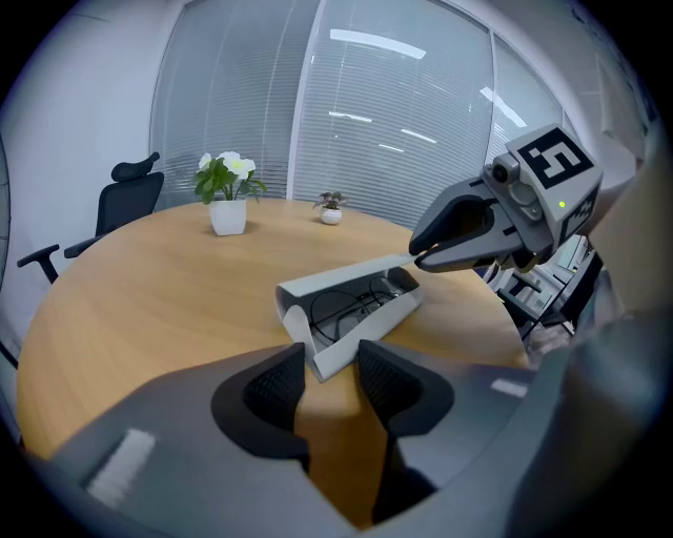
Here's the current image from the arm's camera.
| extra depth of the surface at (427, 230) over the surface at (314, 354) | 5.5 cm. |
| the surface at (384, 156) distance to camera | 69.2 cm. |
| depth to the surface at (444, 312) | 17.5 cm. |
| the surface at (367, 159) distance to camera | 70.4 cm. |
